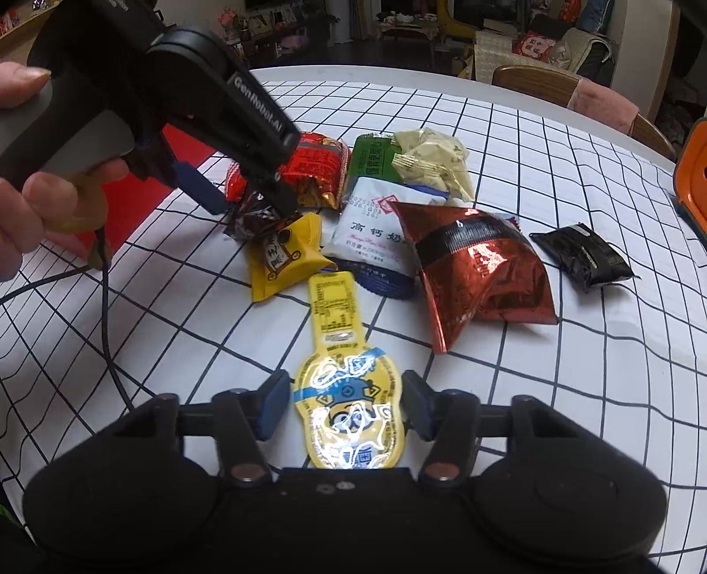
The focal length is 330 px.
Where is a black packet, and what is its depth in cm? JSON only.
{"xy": [583, 256], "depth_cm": 18.4}
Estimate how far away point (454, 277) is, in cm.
15.2
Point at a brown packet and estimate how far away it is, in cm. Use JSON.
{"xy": [254, 221], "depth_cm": 20.7}
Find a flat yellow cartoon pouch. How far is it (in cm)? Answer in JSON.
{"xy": [349, 398], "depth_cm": 15.4}
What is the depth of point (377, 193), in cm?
21.3
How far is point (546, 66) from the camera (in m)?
1.187
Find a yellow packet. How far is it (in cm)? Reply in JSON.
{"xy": [287, 261], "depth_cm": 19.9}
